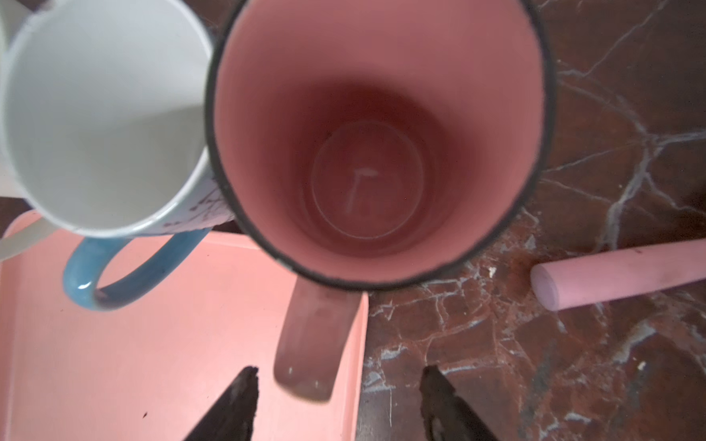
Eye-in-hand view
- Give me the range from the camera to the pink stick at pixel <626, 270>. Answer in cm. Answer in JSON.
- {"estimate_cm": 15}
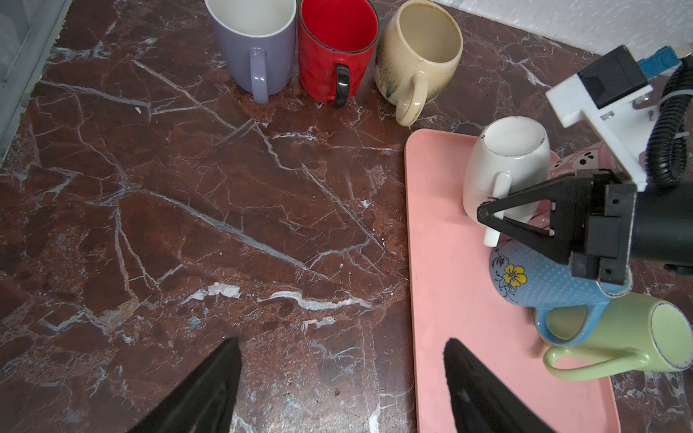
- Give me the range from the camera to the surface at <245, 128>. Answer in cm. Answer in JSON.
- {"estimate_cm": 30}
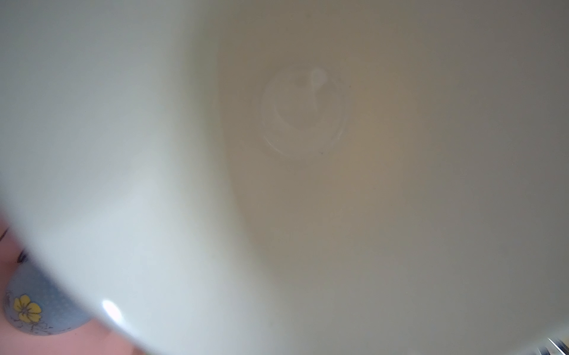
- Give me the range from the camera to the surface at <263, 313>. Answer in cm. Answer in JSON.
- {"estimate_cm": 6}
